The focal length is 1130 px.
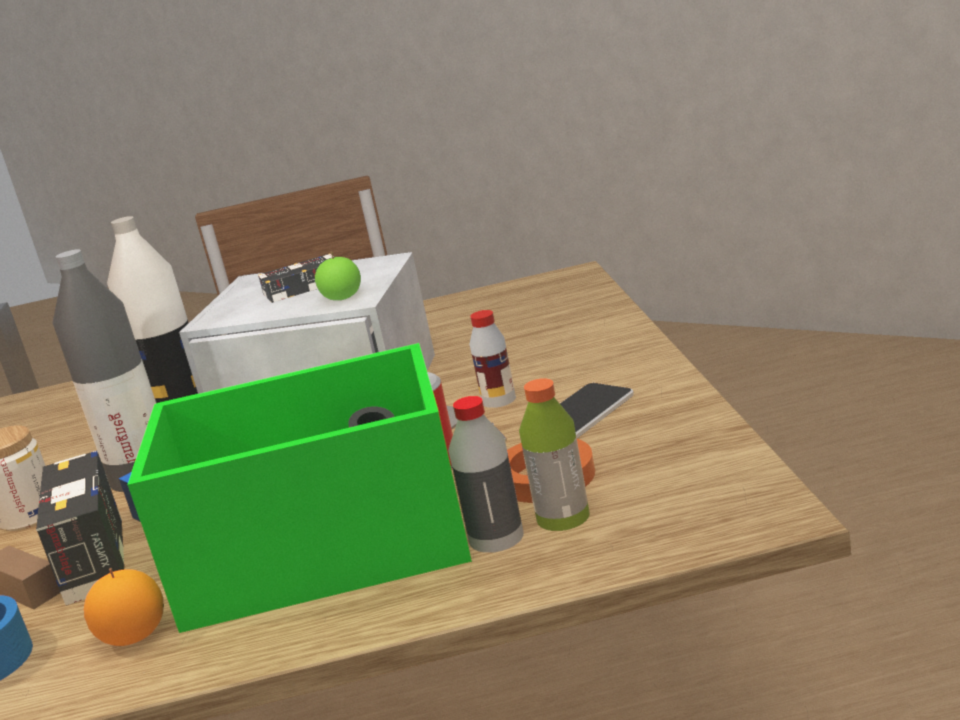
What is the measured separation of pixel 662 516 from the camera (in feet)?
3.779

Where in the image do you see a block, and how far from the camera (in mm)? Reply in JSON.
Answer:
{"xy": [26, 578], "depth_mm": 1209}

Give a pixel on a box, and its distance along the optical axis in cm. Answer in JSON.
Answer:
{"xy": [291, 279], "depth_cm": 154.3}

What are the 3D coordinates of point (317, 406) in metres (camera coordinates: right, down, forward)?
(-0.182, 0.052, 1.262)

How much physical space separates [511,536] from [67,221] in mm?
5024

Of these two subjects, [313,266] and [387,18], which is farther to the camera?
[387,18]

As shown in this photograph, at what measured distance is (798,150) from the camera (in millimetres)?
3269

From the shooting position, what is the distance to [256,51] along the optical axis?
4382 mm

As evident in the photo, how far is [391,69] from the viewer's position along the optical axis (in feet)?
13.212

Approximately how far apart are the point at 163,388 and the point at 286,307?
21.5 centimetres

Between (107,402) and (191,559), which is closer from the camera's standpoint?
(191,559)

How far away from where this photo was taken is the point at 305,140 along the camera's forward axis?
14.516 ft

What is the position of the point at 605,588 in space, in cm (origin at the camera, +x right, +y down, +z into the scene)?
(11.7, 21.4, 105.3)

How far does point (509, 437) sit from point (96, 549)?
49.5cm

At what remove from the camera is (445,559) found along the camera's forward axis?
1136 mm

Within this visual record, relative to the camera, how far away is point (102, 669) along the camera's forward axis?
1.088 m

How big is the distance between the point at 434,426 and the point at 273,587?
0.231 metres

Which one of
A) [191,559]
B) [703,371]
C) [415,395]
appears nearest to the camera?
[191,559]

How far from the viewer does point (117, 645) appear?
1.104 metres
